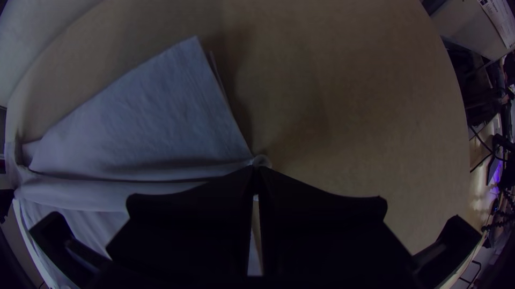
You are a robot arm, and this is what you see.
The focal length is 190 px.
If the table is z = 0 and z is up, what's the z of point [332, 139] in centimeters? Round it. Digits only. 0
